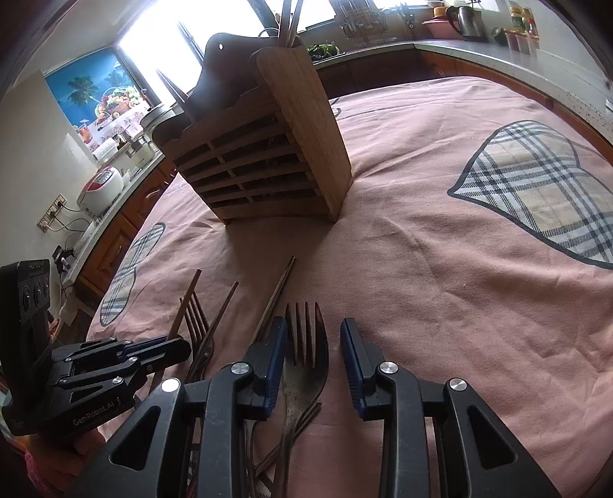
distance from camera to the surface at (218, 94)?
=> The camera is 13.1 centimetres from the surface at (218, 94).
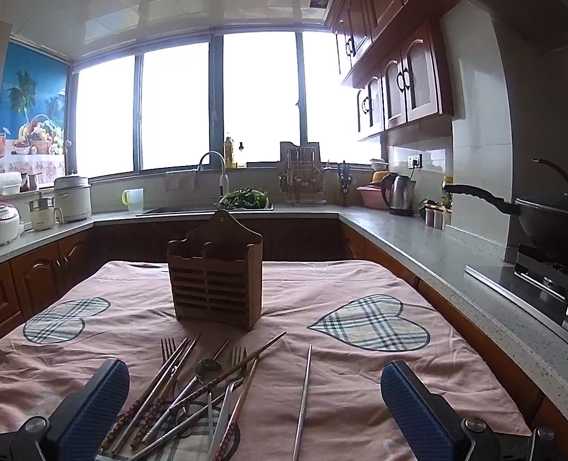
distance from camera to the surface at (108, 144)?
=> The camera is 220.5 centimetres from the surface at (108, 144).
